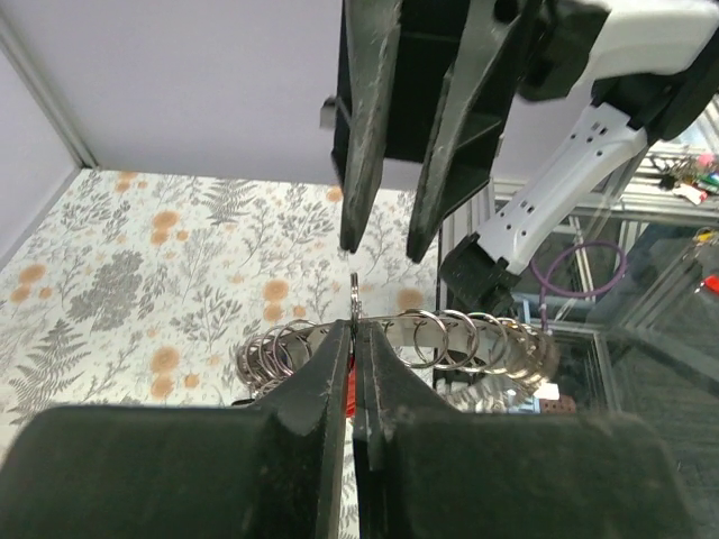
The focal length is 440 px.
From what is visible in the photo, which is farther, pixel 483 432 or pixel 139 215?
pixel 139 215

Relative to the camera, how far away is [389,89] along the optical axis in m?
0.134

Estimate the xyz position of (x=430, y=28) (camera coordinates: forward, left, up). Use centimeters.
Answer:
(15.8, -2.5, 9.0)

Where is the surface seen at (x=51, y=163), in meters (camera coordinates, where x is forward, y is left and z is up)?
(0.823, 0.593, 0.214)

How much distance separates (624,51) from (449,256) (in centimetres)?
26.8

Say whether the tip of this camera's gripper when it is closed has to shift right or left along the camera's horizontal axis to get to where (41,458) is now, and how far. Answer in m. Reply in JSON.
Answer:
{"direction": "left", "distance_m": 0.019}

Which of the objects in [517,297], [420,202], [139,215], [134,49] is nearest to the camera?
[420,202]

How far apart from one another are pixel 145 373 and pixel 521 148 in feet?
2.301

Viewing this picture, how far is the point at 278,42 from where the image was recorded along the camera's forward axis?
2.182 feet

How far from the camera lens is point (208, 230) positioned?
2.452ft

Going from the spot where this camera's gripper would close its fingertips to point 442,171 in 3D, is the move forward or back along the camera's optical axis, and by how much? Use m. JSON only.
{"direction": "back", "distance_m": 0.027}

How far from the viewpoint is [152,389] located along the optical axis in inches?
22.56

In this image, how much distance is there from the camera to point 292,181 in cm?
87.7

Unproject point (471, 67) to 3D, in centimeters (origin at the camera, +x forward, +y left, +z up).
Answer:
(12.9, -3.2, 6.2)

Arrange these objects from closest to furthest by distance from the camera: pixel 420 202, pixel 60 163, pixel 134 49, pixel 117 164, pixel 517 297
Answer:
pixel 420 202, pixel 517 297, pixel 134 49, pixel 60 163, pixel 117 164

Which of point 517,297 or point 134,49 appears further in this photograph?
point 134,49

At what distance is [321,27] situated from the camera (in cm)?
64.1

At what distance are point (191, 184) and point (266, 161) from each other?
14.8 cm

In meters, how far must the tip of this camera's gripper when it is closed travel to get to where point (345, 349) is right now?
0.037

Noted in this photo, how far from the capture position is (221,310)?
0.647 m

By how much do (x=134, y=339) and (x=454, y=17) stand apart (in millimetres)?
616

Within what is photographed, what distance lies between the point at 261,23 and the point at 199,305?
1.422 feet

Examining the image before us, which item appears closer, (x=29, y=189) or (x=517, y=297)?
(x=517, y=297)

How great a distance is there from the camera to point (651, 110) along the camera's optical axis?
412mm

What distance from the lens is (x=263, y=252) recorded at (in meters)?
0.714

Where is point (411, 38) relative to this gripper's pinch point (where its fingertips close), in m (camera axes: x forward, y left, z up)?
(0.011, -0.022, 0.106)
